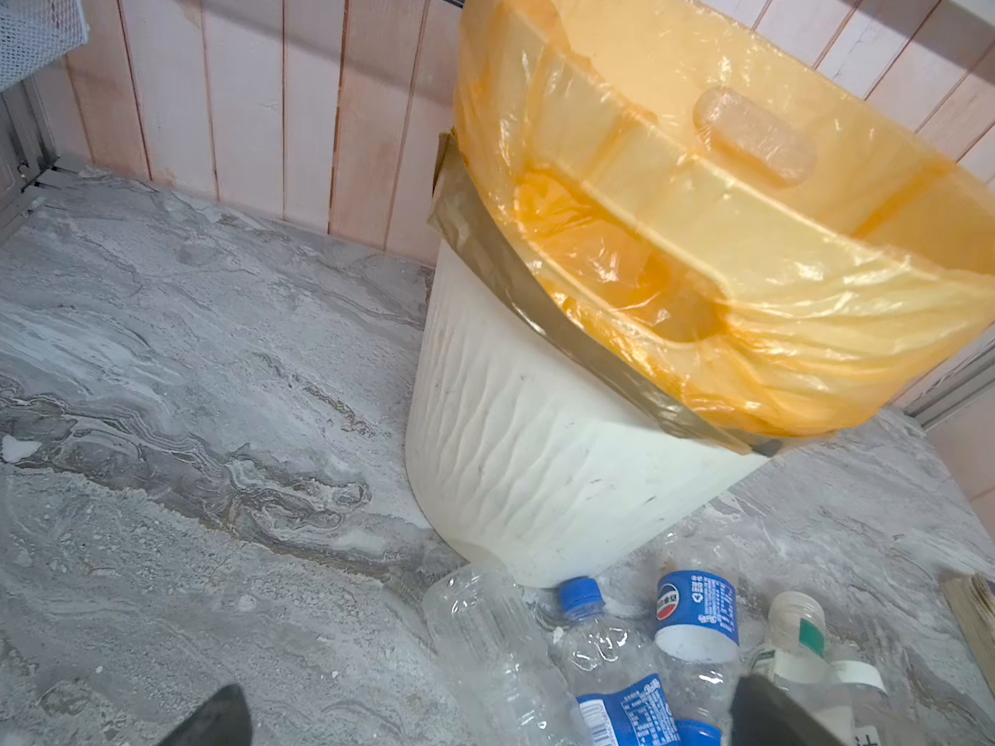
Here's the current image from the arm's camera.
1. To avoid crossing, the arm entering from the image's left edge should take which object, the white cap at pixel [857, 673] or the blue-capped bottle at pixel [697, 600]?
the blue-capped bottle
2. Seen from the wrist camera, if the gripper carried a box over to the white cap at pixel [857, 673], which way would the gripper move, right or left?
right
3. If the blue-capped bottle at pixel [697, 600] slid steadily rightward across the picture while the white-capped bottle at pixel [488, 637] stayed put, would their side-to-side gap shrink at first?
no
